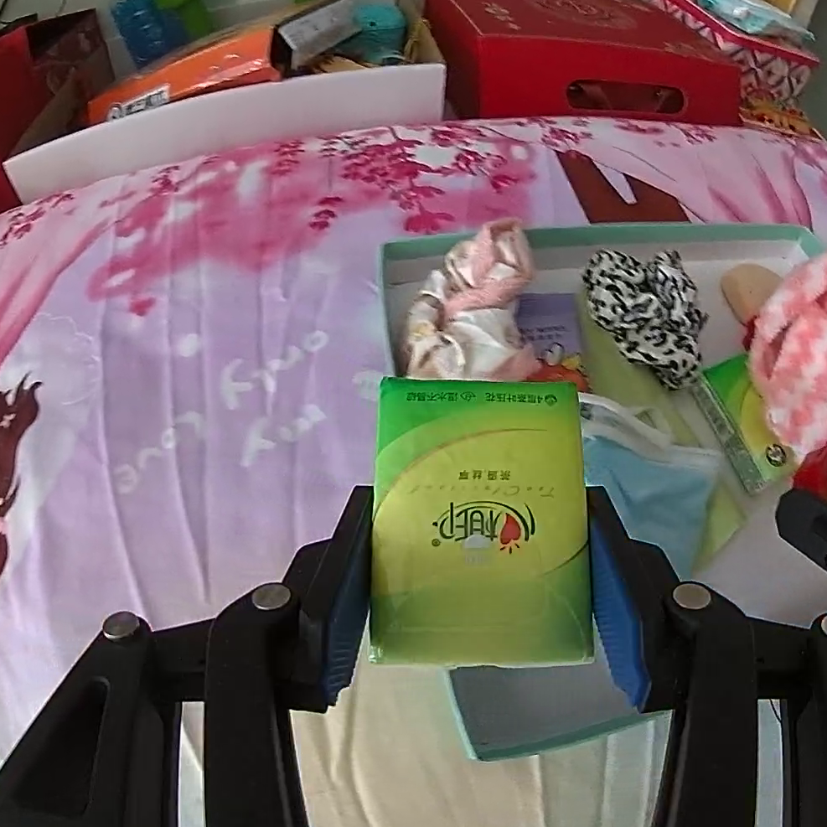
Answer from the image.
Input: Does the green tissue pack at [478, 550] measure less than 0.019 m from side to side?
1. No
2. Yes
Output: 1
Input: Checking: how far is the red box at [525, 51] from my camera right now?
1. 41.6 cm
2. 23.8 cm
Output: 1
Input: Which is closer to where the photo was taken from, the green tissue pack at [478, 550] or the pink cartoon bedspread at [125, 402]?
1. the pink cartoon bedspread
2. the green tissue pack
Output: 2
